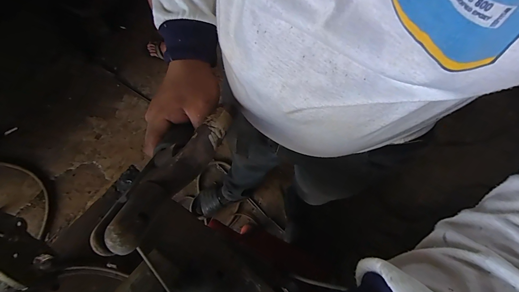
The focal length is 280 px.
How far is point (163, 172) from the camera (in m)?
0.227
